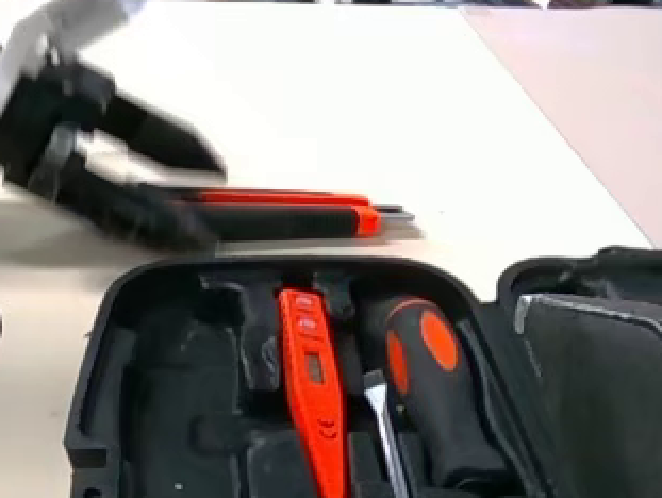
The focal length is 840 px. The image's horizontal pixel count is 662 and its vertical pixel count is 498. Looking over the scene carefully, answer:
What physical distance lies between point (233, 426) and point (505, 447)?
0.282 feet

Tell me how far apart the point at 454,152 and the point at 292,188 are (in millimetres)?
114

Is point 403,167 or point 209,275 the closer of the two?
point 209,275

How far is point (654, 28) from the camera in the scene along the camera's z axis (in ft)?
2.50

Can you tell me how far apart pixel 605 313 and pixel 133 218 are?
29.4 centimetres

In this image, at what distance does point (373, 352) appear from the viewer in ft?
1.02

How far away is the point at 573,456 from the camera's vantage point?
95mm

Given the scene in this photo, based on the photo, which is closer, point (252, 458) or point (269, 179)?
point (252, 458)

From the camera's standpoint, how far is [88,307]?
337 mm

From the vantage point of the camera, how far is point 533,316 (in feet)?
0.35

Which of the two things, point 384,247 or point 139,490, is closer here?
point 139,490

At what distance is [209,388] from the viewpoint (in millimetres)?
287

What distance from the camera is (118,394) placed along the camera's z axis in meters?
0.26

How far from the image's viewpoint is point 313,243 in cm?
40.0

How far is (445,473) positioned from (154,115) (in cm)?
22.4

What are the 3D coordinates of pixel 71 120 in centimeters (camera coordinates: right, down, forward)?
(-11.0, -5.6, 35.1)

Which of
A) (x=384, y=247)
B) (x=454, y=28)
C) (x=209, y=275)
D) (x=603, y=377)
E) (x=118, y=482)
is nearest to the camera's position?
(x=603, y=377)

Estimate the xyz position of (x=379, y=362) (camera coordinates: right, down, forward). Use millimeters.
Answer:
(17, 41, 306)

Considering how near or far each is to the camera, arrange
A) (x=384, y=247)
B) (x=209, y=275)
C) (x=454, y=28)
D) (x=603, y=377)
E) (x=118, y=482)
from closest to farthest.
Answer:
(x=603, y=377) → (x=118, y=482) → (x=209, y=275) → (x=384, y=247) → (x=454, y=28)

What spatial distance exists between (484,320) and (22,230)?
0.21 meters

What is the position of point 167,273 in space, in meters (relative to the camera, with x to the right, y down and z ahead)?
(-0.062, 0.009, 0.317)

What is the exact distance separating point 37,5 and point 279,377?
0.18 meters

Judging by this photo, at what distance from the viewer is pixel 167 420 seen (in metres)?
0.27
